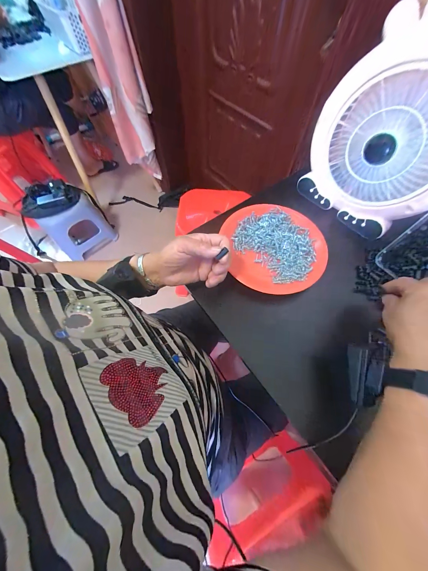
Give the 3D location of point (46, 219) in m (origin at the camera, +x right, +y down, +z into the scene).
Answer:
(-0.834, -0.327, 1.024)

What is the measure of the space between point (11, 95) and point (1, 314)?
4.190 feet

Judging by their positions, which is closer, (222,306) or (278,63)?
(222,306)

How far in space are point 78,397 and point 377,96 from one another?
1.771 feet

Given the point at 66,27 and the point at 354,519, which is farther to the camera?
the point at 66,27

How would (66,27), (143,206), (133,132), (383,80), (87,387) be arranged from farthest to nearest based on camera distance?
1. (143,206)
2. (133,132)
3. (66,27)
4. (383,80)
5. (87,387)

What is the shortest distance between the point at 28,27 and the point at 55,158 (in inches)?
30.46

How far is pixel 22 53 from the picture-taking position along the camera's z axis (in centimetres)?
89.8

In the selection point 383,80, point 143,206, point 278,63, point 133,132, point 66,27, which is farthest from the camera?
point 143,206

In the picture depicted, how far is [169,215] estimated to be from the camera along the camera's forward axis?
1445 millimetres

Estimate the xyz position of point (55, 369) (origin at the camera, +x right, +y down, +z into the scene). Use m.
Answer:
(-0.124, 0.066, 0.160)

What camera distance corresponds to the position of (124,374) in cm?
19.0

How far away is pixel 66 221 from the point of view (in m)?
1.097

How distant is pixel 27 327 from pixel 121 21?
1.132m

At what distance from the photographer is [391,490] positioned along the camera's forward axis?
0.630 ft

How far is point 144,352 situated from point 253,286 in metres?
0.198

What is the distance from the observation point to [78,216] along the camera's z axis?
1.097m

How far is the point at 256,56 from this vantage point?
67.6 centimetres

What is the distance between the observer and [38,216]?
39.49 inches

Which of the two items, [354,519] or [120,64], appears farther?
[120,64]

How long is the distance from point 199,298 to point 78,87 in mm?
1779

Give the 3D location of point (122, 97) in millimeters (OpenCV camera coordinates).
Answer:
(-410, -837, 916)

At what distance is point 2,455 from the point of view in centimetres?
11.2
